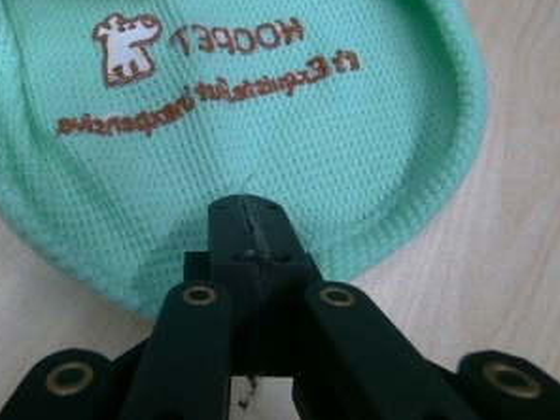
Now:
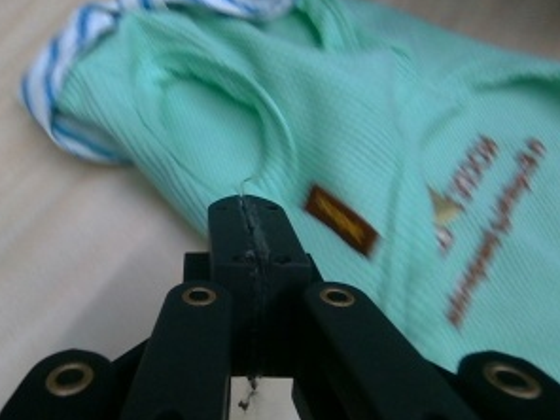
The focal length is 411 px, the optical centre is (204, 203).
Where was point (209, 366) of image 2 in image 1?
on the gripper
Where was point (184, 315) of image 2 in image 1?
on the gripper
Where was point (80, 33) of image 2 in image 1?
out of view
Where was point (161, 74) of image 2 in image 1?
out of view
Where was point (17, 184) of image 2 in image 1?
out of view
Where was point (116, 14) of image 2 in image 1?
out of view
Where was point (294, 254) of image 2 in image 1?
on the gripper
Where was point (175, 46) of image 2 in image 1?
out of view
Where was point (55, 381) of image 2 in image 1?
on the gripper
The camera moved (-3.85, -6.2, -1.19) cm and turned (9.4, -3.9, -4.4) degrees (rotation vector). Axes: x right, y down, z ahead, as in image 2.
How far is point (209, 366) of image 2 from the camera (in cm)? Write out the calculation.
Match in image 1: it moves with the camera, so can't triangulate
Estimated depth ≈ 5.4 cm
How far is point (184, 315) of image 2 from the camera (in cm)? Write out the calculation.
Match in image 1: it moves with the camera, so can't triangulate
Estimated depth ≈ 6.5 cm
